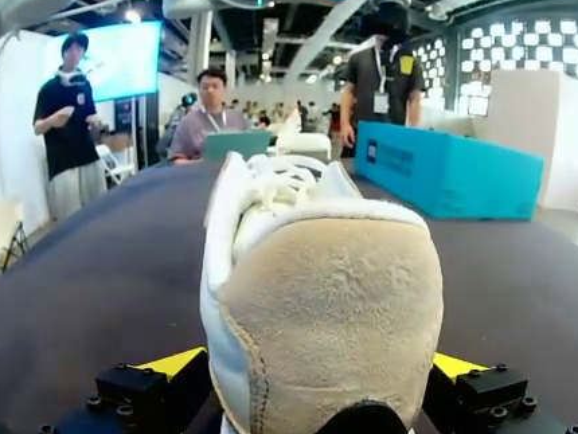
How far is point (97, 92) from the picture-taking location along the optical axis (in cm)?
164.8

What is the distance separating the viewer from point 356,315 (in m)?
0.049

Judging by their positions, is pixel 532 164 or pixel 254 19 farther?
pixel 254 19

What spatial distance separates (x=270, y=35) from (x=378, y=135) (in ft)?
22.645

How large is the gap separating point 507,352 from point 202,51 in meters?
5.995

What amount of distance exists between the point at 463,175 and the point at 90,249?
0.549 m

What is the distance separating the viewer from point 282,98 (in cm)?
673.1

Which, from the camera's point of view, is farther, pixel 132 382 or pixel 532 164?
pixel 532 164

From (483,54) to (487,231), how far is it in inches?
240.82

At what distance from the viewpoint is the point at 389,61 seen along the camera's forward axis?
577 millimetres

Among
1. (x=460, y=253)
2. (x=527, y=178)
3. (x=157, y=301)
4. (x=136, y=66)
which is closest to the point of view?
(x=157, y=301)

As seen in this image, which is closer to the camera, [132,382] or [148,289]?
[132,382]

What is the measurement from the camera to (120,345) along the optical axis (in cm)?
15.8

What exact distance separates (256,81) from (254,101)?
0.759m

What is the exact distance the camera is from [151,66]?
1.805m

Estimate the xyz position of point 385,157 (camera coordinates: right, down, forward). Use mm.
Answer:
(199, -128, 562)

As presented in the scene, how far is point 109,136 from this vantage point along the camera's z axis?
11.264 feet

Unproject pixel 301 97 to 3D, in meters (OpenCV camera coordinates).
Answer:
(0.272, -3.037, 6.714)

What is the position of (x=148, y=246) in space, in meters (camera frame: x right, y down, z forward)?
(-0.168, 0.031, 0.308)

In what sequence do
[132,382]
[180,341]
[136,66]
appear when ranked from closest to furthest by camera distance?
[132,382], [180,341], [136,66]

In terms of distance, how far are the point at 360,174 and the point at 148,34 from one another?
6.974ft

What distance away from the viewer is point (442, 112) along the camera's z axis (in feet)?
17.282

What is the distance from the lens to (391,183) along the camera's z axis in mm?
539
